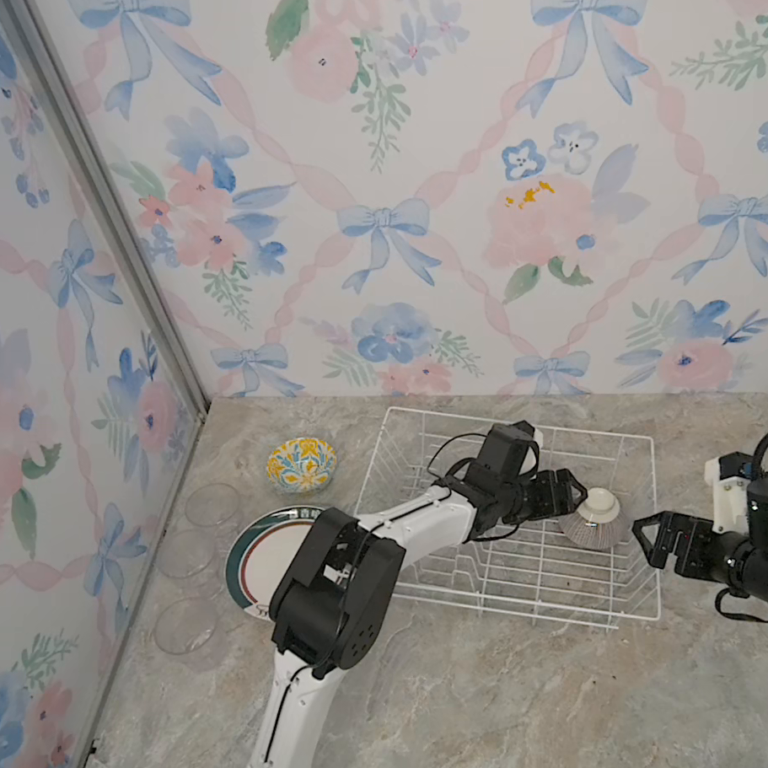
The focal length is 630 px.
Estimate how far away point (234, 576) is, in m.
0.944
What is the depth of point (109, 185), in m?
0.902
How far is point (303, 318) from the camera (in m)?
1.115
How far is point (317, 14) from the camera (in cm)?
76.9
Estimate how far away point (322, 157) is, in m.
0.902
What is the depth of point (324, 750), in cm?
83.4
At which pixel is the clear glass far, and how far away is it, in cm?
(211, 506), 106.3 cm
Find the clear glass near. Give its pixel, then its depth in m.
(508, 604), 0.872 m
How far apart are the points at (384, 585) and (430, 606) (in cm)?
40.2
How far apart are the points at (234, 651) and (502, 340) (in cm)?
68.3
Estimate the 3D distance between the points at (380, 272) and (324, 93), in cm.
27.6
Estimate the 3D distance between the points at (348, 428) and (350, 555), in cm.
60.6
